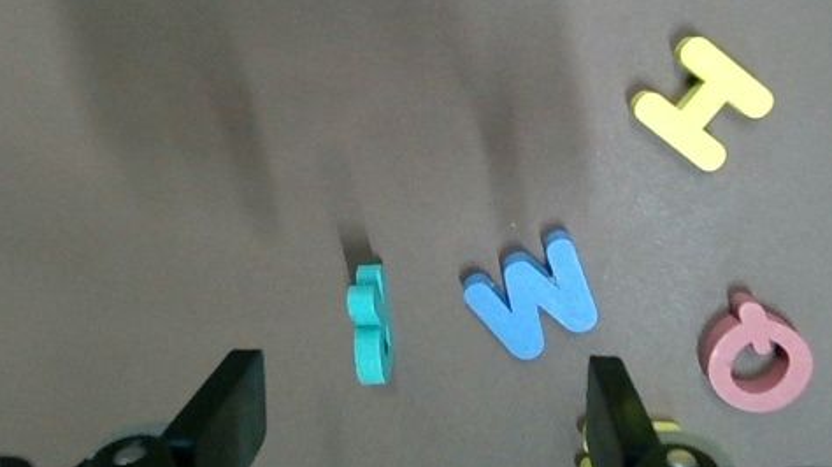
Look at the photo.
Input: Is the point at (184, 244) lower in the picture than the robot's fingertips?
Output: no
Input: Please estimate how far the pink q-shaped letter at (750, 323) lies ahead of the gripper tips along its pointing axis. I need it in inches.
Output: 1.9 inches
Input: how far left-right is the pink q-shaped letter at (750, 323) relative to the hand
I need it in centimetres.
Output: right by 9.8 centimetres
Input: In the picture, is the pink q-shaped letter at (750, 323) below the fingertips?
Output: no
